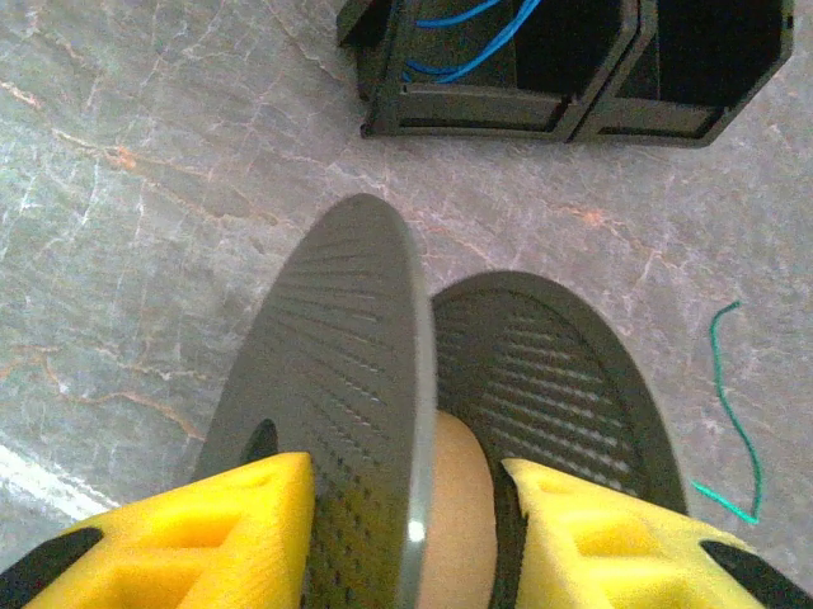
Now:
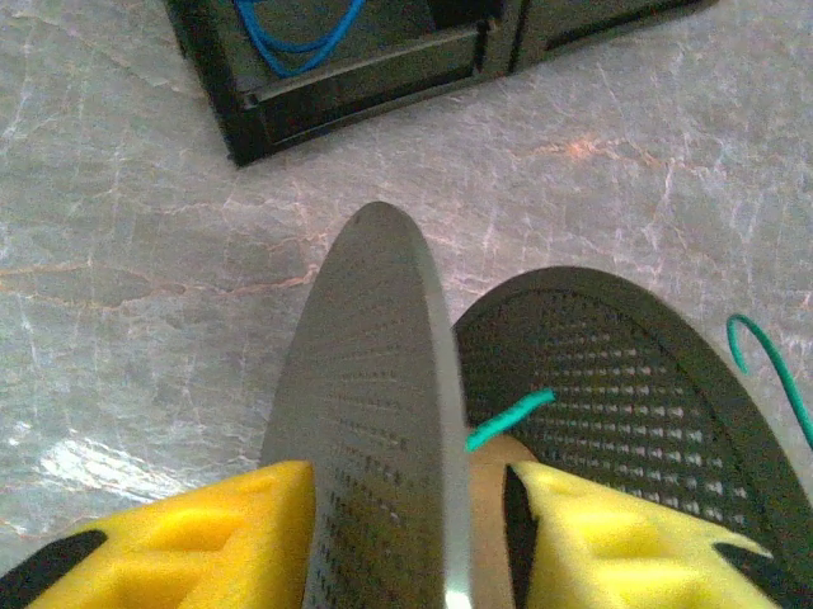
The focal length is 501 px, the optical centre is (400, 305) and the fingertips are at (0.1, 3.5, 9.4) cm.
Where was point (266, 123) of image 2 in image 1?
[400, 110]
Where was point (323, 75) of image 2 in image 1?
[453, 91]
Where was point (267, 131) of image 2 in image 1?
[397, 117]
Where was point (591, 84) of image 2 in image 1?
[610, 174]
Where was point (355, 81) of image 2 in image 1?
[468, 105]
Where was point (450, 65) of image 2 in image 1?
[532, 119]
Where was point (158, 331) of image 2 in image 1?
[243, 250]
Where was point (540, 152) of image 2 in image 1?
[565, 211]
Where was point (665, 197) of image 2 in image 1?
[643, 277]
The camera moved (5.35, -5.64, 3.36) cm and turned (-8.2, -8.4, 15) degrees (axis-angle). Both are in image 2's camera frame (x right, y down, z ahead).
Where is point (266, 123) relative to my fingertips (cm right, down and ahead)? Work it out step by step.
Same point in image 1: (400, 110)
Lens distortion: small
With the camera's turn undone = (400, 110) rotated by (8.2, 8.4, -15) degrees = (411, 19)
Disparity in x = 411 − 266 = 145 px
Pixels from centre = 411 − 400 = 11 px
Depth = (focal length × move right − pixels from centre × move ahead) ÷ disparity = (501 × 5.35 − 11 × 3.36) ÷ 145 = (2680.35 − 36.96) ÷ 145 = 2643.39 ÷ 145 = 18.2 cm
Right of the camera = (x − centre x) × depth ÷ focal length = (266 − 400) × 18.2 ÷ 501 = -4.9 cm
Down from the camera = (y − centre y) × depth ÷ focal length = (123 − 305) × 18.2 ÷ 501 = -6.6 cm
From the fingertips = (right, down, depth) − fingertips = (-4.9, -6.6, 18.2) − (0.1, 3.5, 9.4) = (-5.0, -10.1, 8.8) cm
Between the fingers? no
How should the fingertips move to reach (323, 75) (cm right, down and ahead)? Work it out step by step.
Same point in image 1: (453, 91)
Lens distortion: small
With the camera's turn undone = (453, 91) rotated by (8.2, 8.4, -15) degrees = (462, -22)
Disparity in x = 462 − 323 = 139 px
Pixels from centre = 462 − 400 = 62 px
Depth = (focal length × move right − pixels from centre × move ahead) ÷ disparity = (501 × 5.35 − 62 × 3.36) ÷ 139 = (2680.35 − 208.32) ÷ 139 = 2472.03 ÷ 139 = 17.8 cm
Right of the camera = (x − centre x) × depth ÷ focal length = (323 − 400) × 17.8 ÷ 501 = -2.7 cm
Down from the camera = (y − centre y) × depth ÷ focal length = (75 − 305) × 17.8 ÷ 501 = -8.2 cm
From the fingertips = (right, down, depth) − fingertips = (-2.7, -8.2, 17.8) − (0.1, 3.5, 9.4) = (-2.8, -11.7, 8.4) cm
Between the fingers? no
